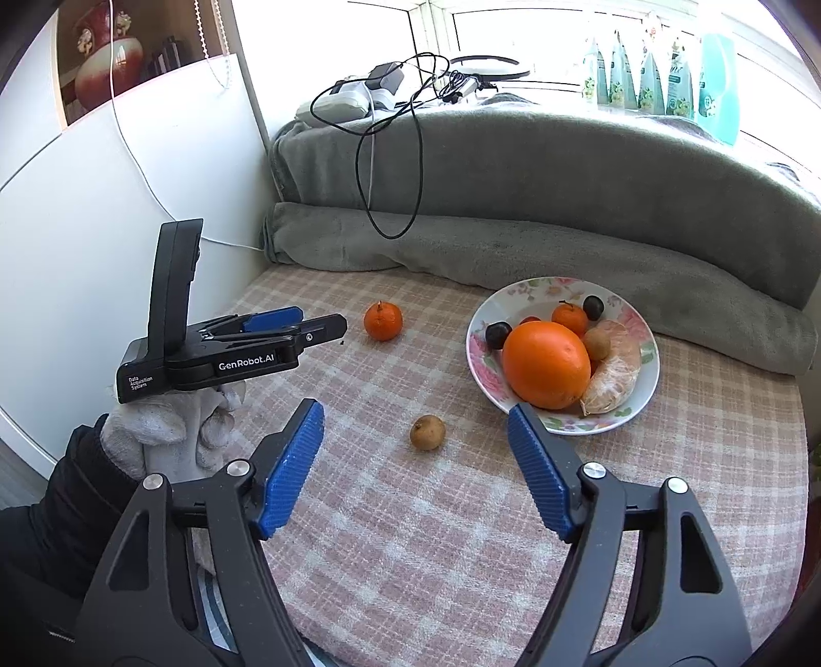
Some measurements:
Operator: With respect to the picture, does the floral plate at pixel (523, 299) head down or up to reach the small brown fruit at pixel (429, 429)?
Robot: down
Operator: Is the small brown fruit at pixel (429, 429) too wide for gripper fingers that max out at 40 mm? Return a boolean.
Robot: false
